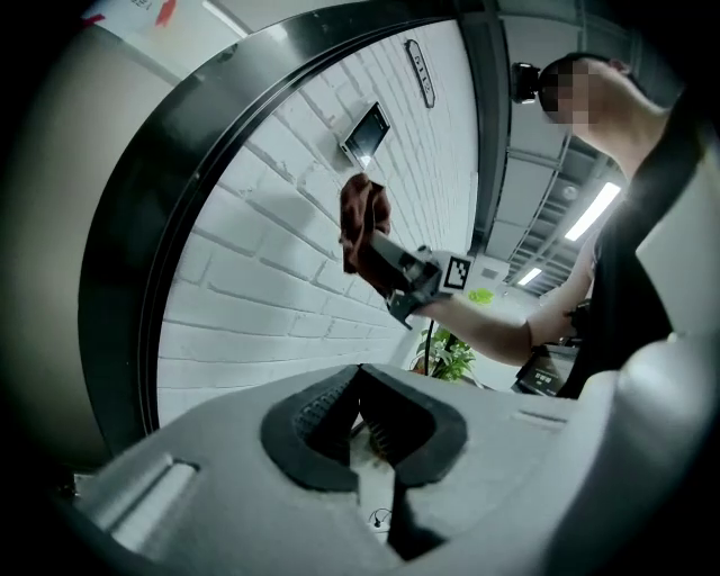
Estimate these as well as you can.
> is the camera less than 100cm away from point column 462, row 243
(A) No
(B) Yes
(A)
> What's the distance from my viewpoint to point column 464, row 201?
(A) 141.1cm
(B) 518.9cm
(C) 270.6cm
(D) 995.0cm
(A)
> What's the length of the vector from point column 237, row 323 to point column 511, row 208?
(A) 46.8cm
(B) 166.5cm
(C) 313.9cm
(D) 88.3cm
(C)
